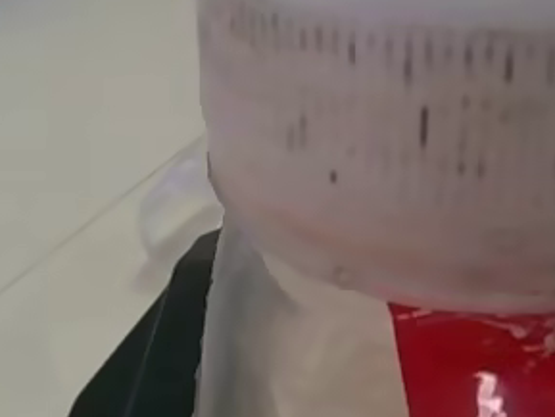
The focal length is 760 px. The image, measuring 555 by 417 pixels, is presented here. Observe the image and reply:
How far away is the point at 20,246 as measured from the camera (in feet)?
1.16

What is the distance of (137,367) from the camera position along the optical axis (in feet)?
0.23

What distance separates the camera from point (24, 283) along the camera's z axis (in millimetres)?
333

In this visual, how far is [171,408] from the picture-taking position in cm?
6.6

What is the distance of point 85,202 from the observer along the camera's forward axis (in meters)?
0.38

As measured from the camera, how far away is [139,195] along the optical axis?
15.05 inches

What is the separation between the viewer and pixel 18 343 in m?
0.30

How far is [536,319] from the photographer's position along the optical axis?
0.196ft
